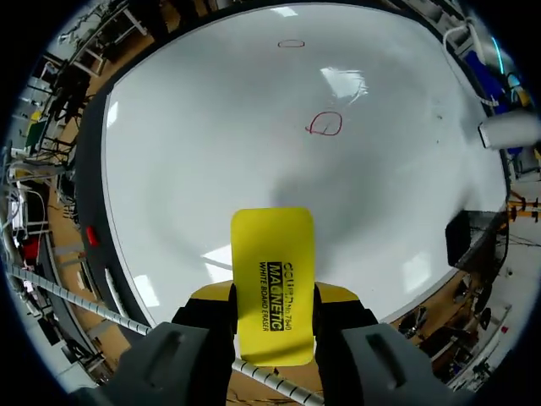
Of the eraser near (273,280) and the point at (287,115), which has the smaller depth?
=> The nearer one is the eraser near (273,280).
Of the point at (199,299) and the point at (231,125), which has the smaller depth?
=> The nearer one is the point at (199,299).
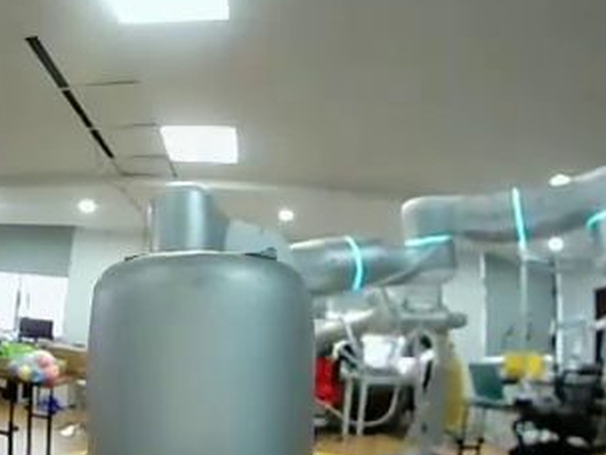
Of the inspection probe near (198,422) and the point at (339,390), which has the smaller depth?
=> The nearer one is the inspection probe near (198,422).
Of the point at (327,50) and the point at (62,114), which has the smaller depth?
=> The nearer one is the point at (327,50).
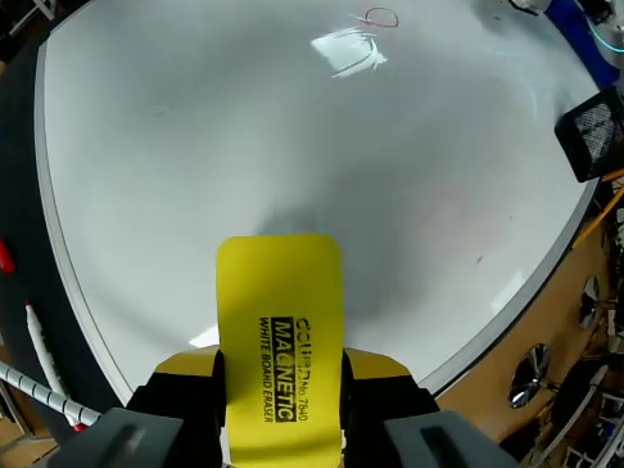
Of the point at (113,239) and the eraser near (279,331), which has the smaller depth?
=> The nearer one is the eraser near (279,331).
Of the point at (295,298) and the point at (208,207), which has the smaller depth?
=> The nearer one is the point at (295,298).
